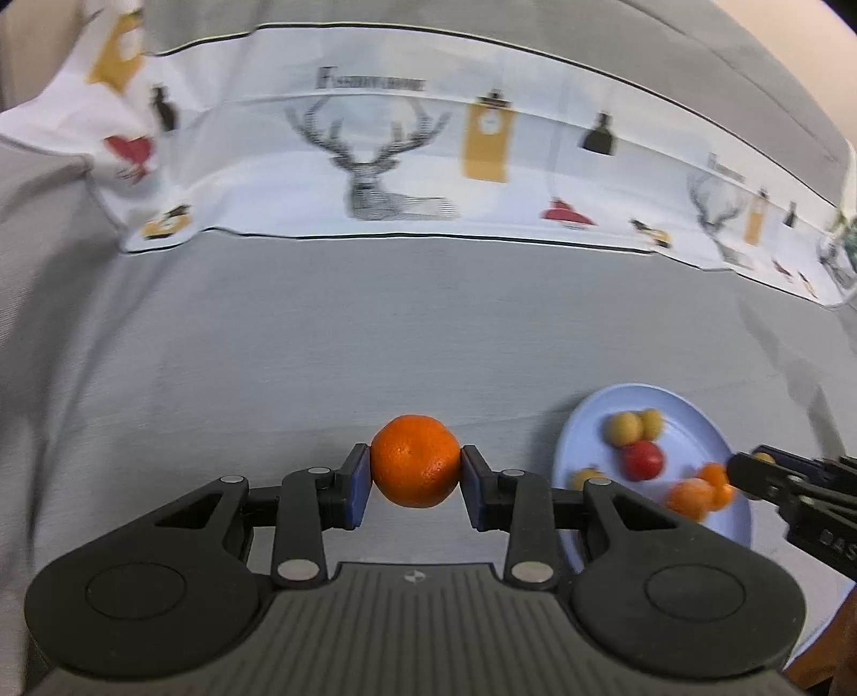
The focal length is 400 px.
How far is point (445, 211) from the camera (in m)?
0.432
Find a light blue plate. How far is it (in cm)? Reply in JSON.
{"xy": [691, 440], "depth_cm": 28.5}
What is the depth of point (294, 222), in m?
0.379
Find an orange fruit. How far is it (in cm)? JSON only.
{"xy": [415, 455], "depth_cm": 13.8}
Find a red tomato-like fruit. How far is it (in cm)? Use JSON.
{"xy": [641, 458], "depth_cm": 25.3}
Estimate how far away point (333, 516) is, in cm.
9.9
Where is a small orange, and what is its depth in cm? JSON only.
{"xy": [712, 472], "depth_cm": 24.6}
